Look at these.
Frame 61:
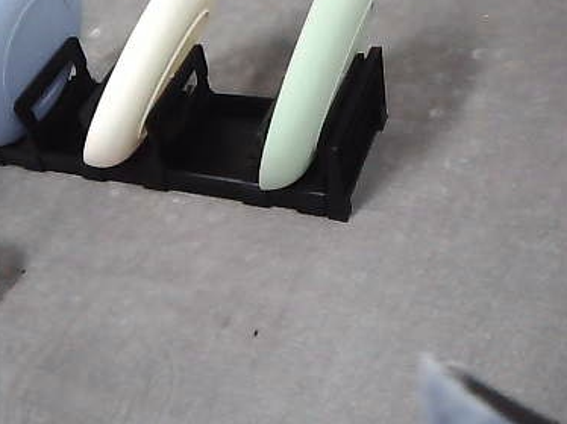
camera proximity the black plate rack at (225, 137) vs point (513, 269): Point (513, 269).
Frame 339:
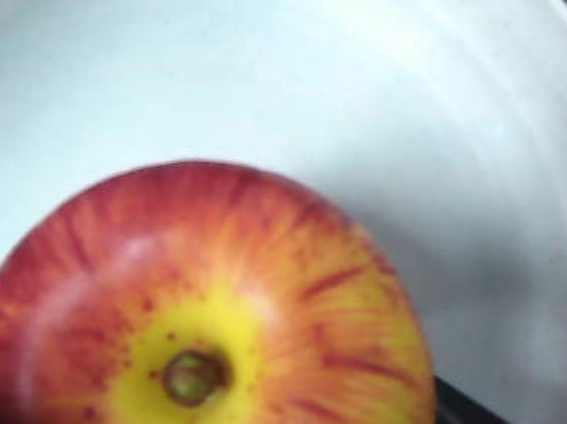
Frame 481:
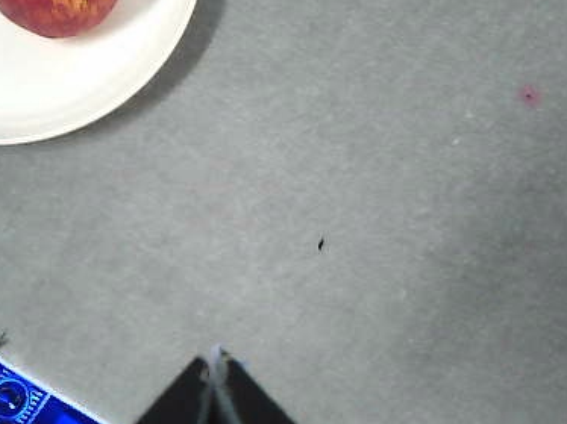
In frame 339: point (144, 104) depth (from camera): 161 millimetres.
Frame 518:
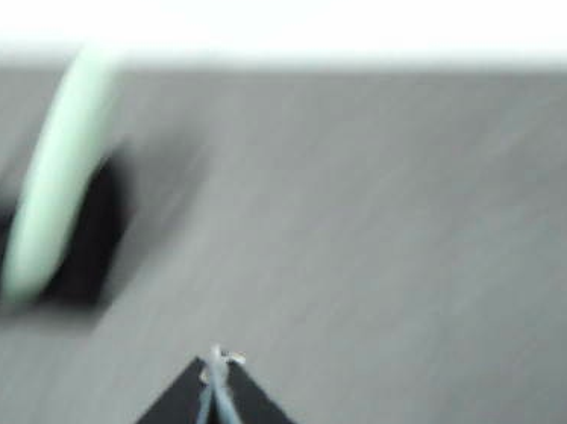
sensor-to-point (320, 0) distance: 793 millimetres.
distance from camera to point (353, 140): 710 millimetres.
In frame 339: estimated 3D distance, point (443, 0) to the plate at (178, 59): 60 millimetres.
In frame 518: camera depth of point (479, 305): 552 millimetres.
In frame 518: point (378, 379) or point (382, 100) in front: Point (378, 379).
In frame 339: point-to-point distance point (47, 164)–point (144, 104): 27 millimetres.
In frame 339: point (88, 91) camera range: 162 millimetres.
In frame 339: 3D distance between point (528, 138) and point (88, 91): 99 millimetres.
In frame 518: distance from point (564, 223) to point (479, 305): 131 millimetres.
